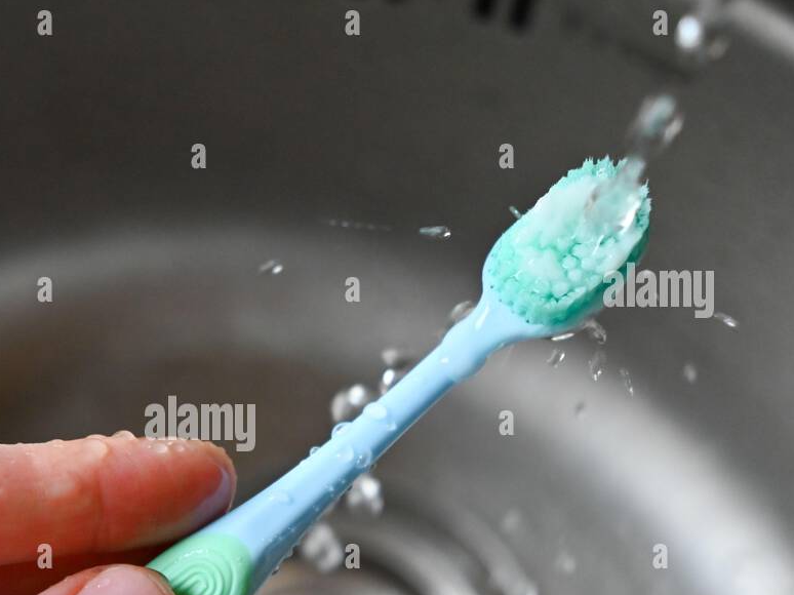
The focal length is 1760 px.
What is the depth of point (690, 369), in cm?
38.0
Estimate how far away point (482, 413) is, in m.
0.40
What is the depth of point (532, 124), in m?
0.37
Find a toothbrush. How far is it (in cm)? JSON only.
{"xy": [281, 513], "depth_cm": 29.2}
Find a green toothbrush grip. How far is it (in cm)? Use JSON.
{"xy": [203, 594], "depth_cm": 28.4}
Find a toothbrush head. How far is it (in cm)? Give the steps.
Pixel: (571, 245)
Edge pixels: (511, 310), (639, 165)
Apparent size = √((639 - 511)² + (310 - 165)²) = 193 px
True size ≈ 3.3 cm
Distance = focal length · true size / apparent size = 1760 · 3.3 / 193 = 30.1 cm
